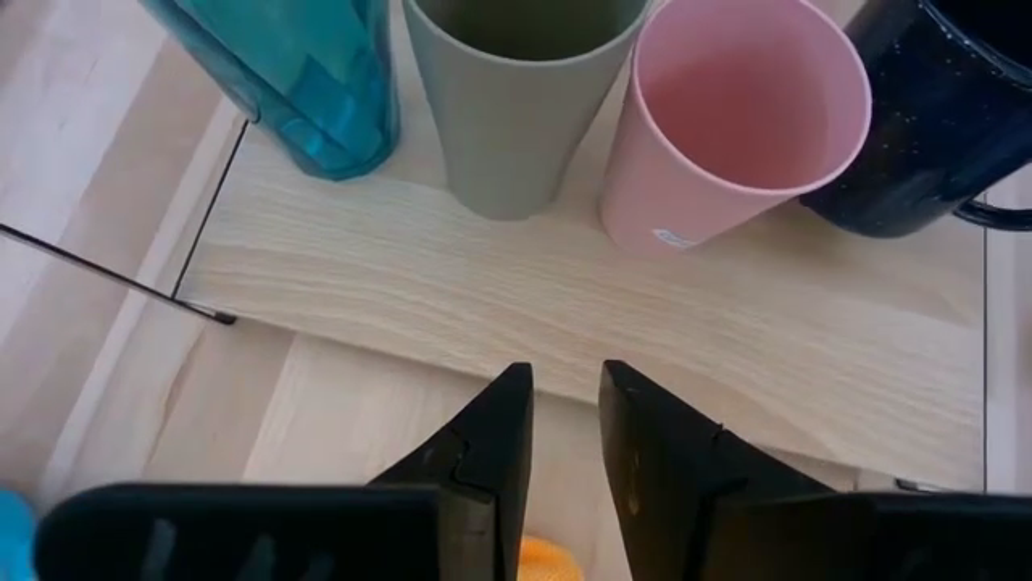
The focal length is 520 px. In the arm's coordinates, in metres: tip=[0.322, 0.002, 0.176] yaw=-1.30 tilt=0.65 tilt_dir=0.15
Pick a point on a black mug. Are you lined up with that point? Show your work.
Black mug: at (944, 49)
Where the gripper would land if it went straight down: (516, 425)
Error right in the image ≈ 0.130 m
Error up in the image ≈ 0.113 m
Image right, in the arm's axes = (cos(yaw), sin(yaw)) = (cos(-1.30), sin(-1.30)) = (0.267, -0.964)
Image up, in the arm's axes = (-sin(yaw), cos(yaw)) = (0.964, 0.267)
Move = error right × image right + error up × image up = 0.130 × (0.267, -0.964) + 0.113 × (0.964, 0.267) = (0.144, -0.095) m
Target = tip + move = (0.322, 0.002) + (0.144, -0.095) = (0.466, -0.093) m
Distance to move = √(0.144² + (-0.095)²) = 0.173 m
Lined up (within 0.02 m)? 0.173 ≥ 0.02, so no
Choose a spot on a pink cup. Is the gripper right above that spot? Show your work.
Pink cup: at (747, 113)
Where the gripper would land if it went straight down: (516, 425)
Error right in the image ≈ 0.092 m
Error up in the image ≈ 0.125 m
Image right, in the arm's axes = (cos(yaw), sin(yaw)) = (cos(-1.30), sin(-1.30)) = (0.267, -0.964)
Image up, in the arm's axes = (-sin(yaw), cos(yaw)) = (0.964, 0.267)
Move = error right × image right + error up × image up = 0.092 × (0.267, -0.964) + 0.125 × (0.964, 0.267) = (0.145, -0.055) m
Target = tip + move = (0.322, 0.002) + (0.145, -0.055) = (0.467, -0.053) m
Distance to move = √(0.145² + (-0.055)²) = 0.155 m
Lined up (within 0.02 m)? 0.155 ≥ 0.02, so no
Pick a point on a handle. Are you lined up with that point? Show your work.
Handle: at (1002, 218)
Where the gripper would land if it went straight down: (516, 425)
Error right in the image ≈ 0.211 m
Error up in the image ≈ 0.087 m
Image right, in the arm's axes = (cos(yaw), sin(yaw)) = (cos(-1.30), sin(-1.30)) = (0.267, -0.964)
Image up, in the arm's axes = (-sin(yaw), cos(yaw)) = (0.964, 0.267)
Move = error right × image right + error up × image up = 0.211 × (0.267, -0.964) + 0.087 × (0.964, 0.267) = (0.140, -0.180) m
Target = tip + move = (0.322, 0.002) + (0.140, -0.180) = (0.462, -0.178) m
Distance to move = √(0.140² + (-0.180)²) = 0.228 m
Lined up (within 0.02 m)? 0.228 ≥ 0.02, so no
